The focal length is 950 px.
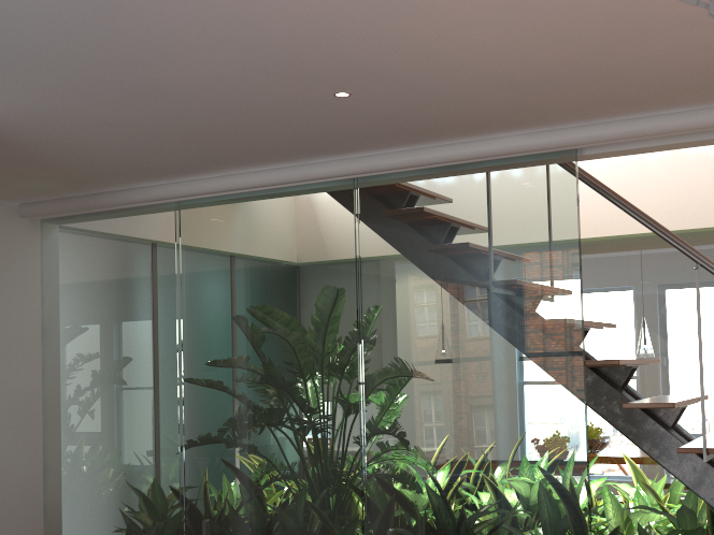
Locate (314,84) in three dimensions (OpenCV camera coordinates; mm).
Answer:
(-122, -535, 2843)

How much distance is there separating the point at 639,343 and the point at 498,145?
267 cm

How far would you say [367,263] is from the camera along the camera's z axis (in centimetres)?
382

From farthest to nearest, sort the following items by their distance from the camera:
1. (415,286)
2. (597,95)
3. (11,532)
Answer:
1. (11,532)
2. (415,286)
3. (597,95)

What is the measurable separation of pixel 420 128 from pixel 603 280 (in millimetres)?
2834

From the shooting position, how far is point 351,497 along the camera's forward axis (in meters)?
3.77

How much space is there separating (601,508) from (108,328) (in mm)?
2635

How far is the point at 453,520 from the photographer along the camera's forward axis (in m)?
3.55

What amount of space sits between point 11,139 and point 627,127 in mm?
2139

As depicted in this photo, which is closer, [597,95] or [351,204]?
[597,95]

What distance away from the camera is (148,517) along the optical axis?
431 cm

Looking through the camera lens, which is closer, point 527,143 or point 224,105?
point 224,105

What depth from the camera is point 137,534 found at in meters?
4.34

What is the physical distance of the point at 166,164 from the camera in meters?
3.90

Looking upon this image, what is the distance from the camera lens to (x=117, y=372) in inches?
176

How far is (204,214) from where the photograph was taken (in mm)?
4244

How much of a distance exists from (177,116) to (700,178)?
135 inches

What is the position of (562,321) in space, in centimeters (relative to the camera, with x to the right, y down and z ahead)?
(75, 20, 341)

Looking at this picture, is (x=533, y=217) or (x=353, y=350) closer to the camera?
(x=533, y=217)

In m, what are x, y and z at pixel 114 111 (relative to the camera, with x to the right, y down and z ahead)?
(-0.76, -0.49, 3.11)

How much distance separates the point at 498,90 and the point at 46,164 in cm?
190

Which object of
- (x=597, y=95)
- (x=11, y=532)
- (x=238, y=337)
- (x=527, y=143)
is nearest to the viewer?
(x=597, y=95)

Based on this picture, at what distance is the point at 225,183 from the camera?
13.4ft
